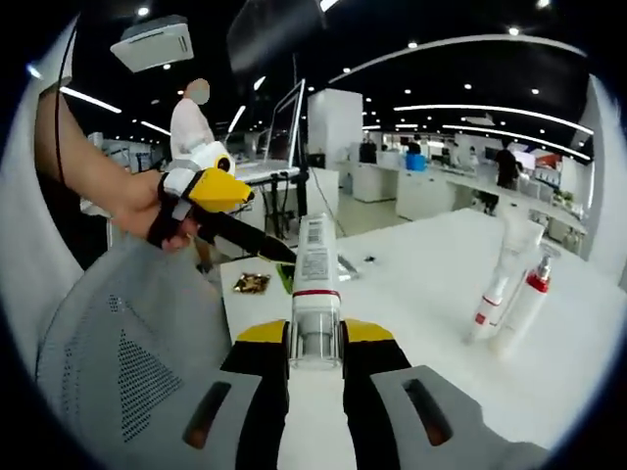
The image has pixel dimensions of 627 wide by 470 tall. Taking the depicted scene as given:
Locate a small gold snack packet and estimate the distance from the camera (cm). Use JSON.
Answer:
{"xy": [252, 284], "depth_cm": 37.0}

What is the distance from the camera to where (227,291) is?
344 mm

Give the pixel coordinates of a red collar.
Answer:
(537,283)

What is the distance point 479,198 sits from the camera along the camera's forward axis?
2.765m

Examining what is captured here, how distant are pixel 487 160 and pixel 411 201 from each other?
327.2 cm

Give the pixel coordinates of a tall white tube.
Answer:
(500, 278)

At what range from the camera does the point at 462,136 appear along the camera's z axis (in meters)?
4.054

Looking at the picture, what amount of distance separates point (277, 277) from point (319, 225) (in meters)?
0.258

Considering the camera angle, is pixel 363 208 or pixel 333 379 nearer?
pixel 333 379

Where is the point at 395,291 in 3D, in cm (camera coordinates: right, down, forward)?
(14.5, 11.1, 34.5)

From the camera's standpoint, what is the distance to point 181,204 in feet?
0.525

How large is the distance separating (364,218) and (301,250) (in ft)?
9.666

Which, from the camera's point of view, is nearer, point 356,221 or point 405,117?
point 356,221

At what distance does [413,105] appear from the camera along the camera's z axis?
4327 millimetres

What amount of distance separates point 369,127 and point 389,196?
2447 mm

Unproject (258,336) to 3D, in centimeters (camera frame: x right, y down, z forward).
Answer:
(-2.7, 4.9, 8.5)

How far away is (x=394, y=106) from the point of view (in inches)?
184.65

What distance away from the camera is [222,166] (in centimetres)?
22.7

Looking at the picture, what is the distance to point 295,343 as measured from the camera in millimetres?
95

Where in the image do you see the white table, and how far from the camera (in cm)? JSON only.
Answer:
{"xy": [411, 294], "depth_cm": 33.3}

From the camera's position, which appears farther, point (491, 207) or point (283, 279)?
point (491, 207)
